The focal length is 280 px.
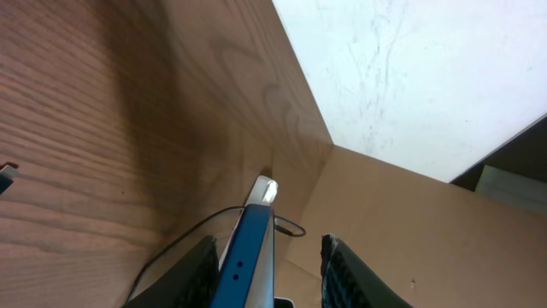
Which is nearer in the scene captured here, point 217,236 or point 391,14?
point 391,14

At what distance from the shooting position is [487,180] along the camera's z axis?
759 mm

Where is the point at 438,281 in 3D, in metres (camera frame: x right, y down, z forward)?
(0.432, 0.336, 0.729)

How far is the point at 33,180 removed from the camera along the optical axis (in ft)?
0.651

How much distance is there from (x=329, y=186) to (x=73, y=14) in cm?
81.0

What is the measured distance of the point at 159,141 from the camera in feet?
0.942

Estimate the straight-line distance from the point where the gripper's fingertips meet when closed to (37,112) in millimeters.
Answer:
194

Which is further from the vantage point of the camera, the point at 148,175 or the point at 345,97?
the point at 345,97

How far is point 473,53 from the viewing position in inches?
12.10

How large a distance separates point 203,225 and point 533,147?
70.6 centimetres

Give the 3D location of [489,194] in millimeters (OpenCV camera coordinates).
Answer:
(581, 110, 747)

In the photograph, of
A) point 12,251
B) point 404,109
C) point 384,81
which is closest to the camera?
point 12,251

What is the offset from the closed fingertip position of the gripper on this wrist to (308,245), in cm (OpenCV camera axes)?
(10.5, 25.3, 77.6)

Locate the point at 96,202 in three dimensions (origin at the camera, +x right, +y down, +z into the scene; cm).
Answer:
(-16.2, 4.3, 24.8)

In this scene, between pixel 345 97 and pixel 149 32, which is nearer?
pixel 149 32

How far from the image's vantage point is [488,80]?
340 mm

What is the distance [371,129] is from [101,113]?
58.3 centimetres

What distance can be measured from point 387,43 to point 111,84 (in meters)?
0.316

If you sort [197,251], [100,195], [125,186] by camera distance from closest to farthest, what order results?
[197,251]
[100,195]
[125,186]

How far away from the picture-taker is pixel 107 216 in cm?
26.3

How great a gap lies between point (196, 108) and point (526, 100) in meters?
0.406

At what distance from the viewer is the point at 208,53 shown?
0.303 meters

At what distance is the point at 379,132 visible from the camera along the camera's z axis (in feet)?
2.160

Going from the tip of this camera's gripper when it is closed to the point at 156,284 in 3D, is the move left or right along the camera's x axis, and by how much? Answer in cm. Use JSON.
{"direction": "left", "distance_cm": 2.5}

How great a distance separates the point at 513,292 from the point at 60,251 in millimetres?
912

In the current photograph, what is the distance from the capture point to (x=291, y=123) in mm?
570

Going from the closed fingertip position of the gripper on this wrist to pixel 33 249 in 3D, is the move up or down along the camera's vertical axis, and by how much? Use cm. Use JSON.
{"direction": "down", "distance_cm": 4.1}
